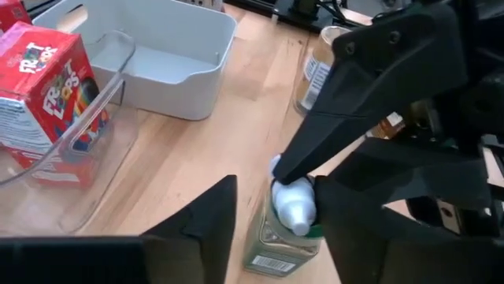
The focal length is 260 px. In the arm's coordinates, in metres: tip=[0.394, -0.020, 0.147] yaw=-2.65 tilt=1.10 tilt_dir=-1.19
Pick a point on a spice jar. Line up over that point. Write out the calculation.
Spice jar: at (277, 244)
Going straight down, the gripper lands at: (277, 188)
Error right in the image ≈ 0.020 m
Error up in the image ≈ 0.003 m
Image right, in the arm's axes = (cos(yaw), sin(yaw)) = (cos(-2.65), sin(-2.65)) = (-0.882, -0.472)
Image up, in the arm's axes = (-sin(yaw), cos(yaw)) = (0.472, -0.882)
Move = error right × image right + error up × image up = 0.020 × (-0.882, -0.472) + 0.003 × (0.472, -0.882) = (-0.016, -0.012) m
Target = tip + move = (0.394, -0.020) + (-0.016, -0.012) = (0.378, -0.032) m
Length of the move = √((-0.016)² + (-0.012)²) = 0.02000 m
Lined up already (within 0.02 m)? 0.02000 ≥ 0.02, so no
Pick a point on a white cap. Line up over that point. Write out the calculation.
White cap: at (293, 207)
Going straight down, the gripper lands at: (277, 188)
Error right in the image ≈ 0.002 m
Error up in the image ≈ -0.013 m
Image right, in the arm's axes = (cos(yaw), sin(yaw)) = (cos(-2.65), sin(-2.65)) = (-0.882, -0.472)
Image up, in the arm's axes = (-sin(yaw), cos(yaw)) = (0.472, -0.882)
Move = error right × image right + error up × image up = 0.002 × (-0.882, -0.472) + (-0.013) × (0.472, -0.882) = (-0.008, 0.011) m
Target = tip + move = (0.394, -0.020) + (-0.008, 0.011) = (0.386, -0.009) m
Length of the move = √((-0.008)² + 0.011²) = 0.014 m
Lined up already (within 0.02 m)? 0.014 < 0.02, so yes
